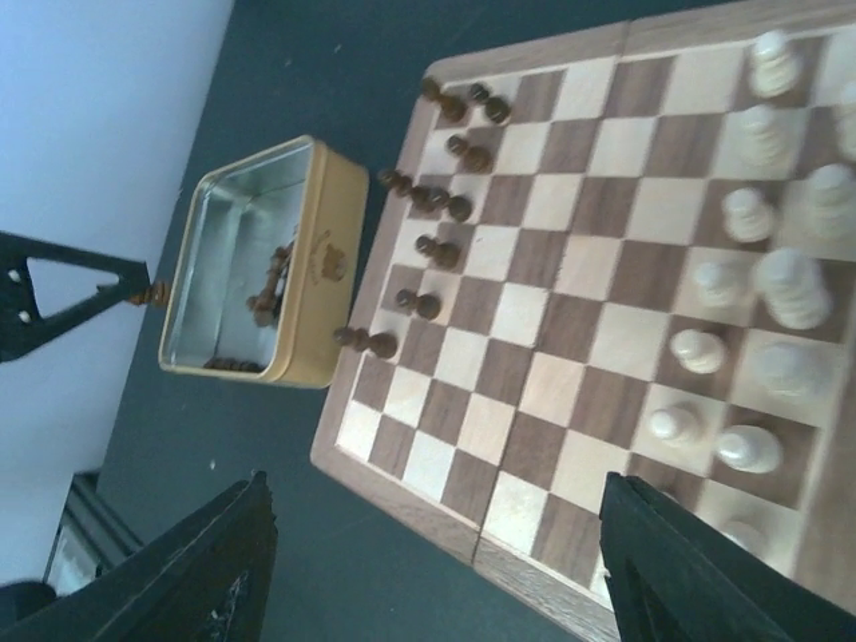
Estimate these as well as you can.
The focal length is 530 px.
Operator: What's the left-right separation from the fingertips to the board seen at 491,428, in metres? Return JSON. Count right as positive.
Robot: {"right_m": 0.030}
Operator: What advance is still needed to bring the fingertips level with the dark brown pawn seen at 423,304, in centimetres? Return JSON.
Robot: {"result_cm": 20.5}
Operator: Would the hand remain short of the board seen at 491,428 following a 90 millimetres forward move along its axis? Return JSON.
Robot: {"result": true}
